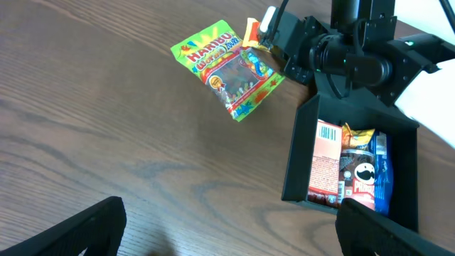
To close the horizontal gap between the yellow packet located at [356, 139] and the gripper by moving only the gripper, should it be shifted right or left? -> Right.
Which side of the image centre is crowded by the yellow packet located at [356, 139], left or right? -> Right.
With 12 o'clock as straight ahead, which is closer to the direction of the box located at [359, 110] for a viewer in front of the camera looking back at it: 9 o'clock or 3 o'clock? -> 9 o'clock.
